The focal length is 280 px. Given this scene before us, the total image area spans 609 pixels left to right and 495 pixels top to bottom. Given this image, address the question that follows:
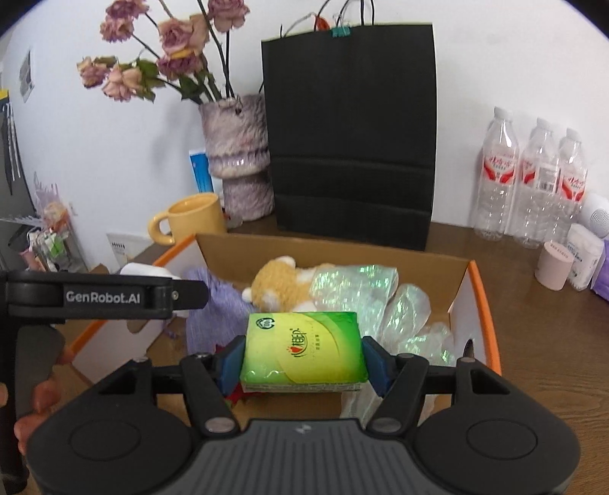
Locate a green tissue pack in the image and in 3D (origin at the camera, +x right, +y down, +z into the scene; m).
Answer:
(303, 348), at (-0.001, 0.034, 0.128)

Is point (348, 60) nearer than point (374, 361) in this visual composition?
No

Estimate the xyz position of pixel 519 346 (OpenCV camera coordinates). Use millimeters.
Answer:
(231, 77, 232)

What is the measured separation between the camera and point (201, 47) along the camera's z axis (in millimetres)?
297

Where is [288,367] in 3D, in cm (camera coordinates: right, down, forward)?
(-0.7, 4.1, 12.1)

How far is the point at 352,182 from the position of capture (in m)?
0.39

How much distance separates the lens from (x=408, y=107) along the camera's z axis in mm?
291

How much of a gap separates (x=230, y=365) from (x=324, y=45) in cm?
39.4

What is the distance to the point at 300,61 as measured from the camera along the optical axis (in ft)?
1.04

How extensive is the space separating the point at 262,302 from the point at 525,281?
0.36 metres

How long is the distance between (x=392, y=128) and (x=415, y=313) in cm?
24.3

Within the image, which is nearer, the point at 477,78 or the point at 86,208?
the point at 477,78

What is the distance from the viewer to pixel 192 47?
28.4 cm

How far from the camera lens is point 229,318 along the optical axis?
0.28 meters

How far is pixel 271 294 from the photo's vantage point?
0.27 m

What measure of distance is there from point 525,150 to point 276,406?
508 millimetres

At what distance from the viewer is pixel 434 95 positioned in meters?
0.27

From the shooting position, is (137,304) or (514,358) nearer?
(137,304)

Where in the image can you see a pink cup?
(554, 265)
